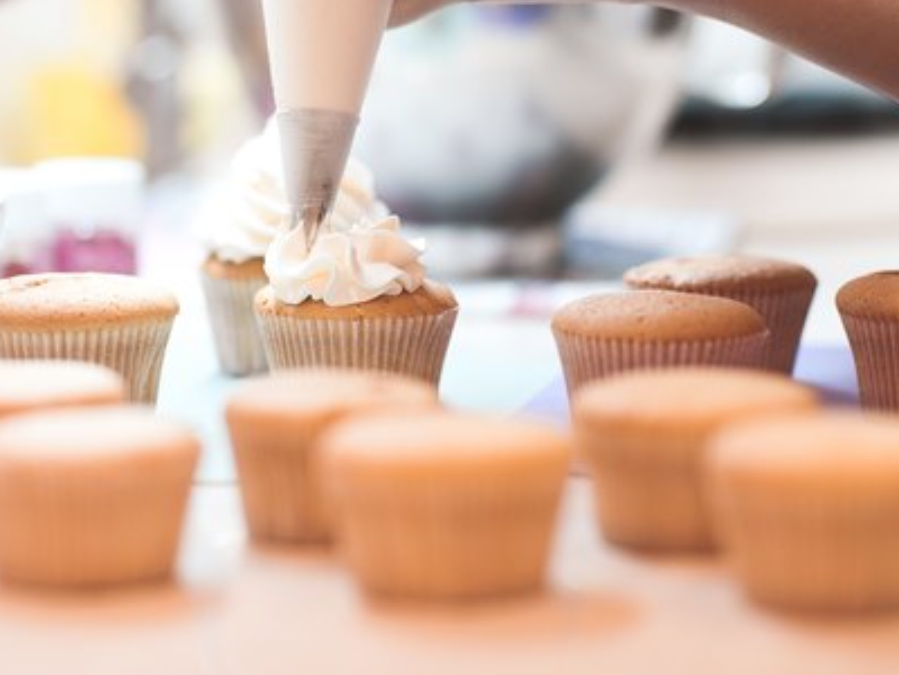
closest to cam between the white frosting swirl near 268,205 and the cupcake near 837,507?
the cupcake

Camera-wise, the cupcake paper liner near 834,545 or the metal bowl near 515,106, which is closer?
the cupcake paper liner

Tell me the distance between the cupcake near 837,507 and the cupcake paper liner near 834,545. Roughly is fine.
10 mm

Camera distance of the point at 574,93? Roughly is fine.
1307 mm

Along the viewing direction, how far away is the point at 70,338? Roughly is fine.
861 mm

